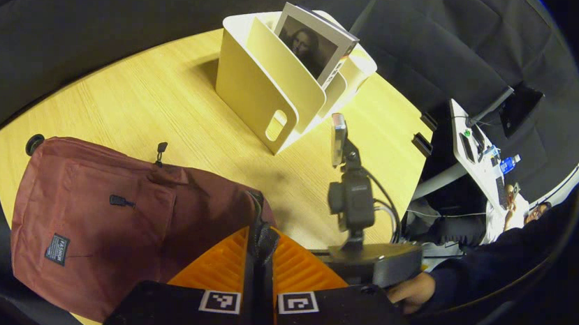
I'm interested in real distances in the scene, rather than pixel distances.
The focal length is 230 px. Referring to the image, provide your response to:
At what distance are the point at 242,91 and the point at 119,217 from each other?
1.035 feet

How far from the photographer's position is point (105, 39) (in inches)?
10.48

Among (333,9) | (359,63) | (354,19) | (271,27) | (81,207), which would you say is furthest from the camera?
(354,19)

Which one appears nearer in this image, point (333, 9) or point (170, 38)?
point (170, 38)

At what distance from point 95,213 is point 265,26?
46.0 centimetres

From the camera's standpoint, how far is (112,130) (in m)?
0.318

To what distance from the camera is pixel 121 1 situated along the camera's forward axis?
0.664 ft

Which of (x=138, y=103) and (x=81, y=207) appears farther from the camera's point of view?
(x=138, y=103)

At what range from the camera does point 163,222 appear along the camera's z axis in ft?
0.802

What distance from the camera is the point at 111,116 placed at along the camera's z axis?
327 mm

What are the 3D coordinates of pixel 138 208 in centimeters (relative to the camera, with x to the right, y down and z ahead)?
(-18.7, 7.2, 23.1)

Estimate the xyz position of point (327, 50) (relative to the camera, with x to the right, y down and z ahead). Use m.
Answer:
(0.077, -0.226, 0.354)

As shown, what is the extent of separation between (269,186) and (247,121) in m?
0.155

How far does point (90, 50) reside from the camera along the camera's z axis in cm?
25.9

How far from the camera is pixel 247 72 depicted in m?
0.338

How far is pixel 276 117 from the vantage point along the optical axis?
40.6 centimetres

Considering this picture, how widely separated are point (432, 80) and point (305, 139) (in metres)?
1.258

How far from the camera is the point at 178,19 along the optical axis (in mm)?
373

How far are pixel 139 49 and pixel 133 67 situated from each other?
0.062m

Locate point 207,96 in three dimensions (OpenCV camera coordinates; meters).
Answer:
(-0.177, -0.163, 0.441)

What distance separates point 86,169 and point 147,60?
0.383 m

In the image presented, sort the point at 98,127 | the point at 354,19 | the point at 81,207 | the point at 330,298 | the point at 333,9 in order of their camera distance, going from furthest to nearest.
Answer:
1. the point at 354,19
2. the point at 333,9
3. the point at 98,127
4. the point at 81,207
5. the point at 330,298

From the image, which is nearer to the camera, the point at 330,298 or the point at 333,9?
the point at 330,298
